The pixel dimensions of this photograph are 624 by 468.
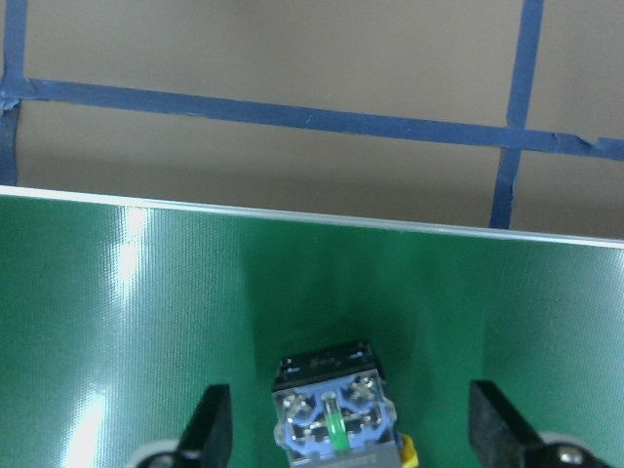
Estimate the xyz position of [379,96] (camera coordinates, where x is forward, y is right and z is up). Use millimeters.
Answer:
(218, 31, 66)

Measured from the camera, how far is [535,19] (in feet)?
0.701

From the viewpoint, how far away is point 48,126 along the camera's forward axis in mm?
217

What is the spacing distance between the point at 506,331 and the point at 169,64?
0.612ft

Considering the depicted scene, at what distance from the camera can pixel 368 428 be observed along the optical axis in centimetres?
15.0

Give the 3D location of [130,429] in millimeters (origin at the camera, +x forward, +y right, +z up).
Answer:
(164, -67, -71)

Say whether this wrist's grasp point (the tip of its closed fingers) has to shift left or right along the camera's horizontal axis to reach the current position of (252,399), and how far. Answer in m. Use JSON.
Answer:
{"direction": "left", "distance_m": 0.034}

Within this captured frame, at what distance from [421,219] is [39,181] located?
188mm

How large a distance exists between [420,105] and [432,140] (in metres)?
0.018

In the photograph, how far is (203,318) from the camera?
6.31 inches

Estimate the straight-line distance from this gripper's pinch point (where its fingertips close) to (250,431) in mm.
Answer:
38

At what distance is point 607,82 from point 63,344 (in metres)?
0.263

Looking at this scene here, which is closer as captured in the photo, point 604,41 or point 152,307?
point 152,307

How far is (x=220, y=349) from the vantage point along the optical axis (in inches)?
6.36

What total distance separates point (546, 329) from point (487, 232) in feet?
0.136

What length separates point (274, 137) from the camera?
220 millimetres

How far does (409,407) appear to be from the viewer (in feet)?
0.539

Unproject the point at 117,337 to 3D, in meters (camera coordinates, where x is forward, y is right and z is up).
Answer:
(0.160, -0.069, -0.037)

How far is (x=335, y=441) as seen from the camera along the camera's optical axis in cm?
15.1

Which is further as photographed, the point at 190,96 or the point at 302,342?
the point at 190,96

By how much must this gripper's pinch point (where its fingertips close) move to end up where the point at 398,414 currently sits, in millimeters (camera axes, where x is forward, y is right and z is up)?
(5, 19, -8)

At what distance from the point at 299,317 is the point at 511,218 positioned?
0.418 feet

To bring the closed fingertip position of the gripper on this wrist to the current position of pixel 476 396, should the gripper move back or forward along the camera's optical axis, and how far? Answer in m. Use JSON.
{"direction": "back", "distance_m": 0.020}

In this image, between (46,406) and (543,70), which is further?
(543,70)

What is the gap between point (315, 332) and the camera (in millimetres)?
161
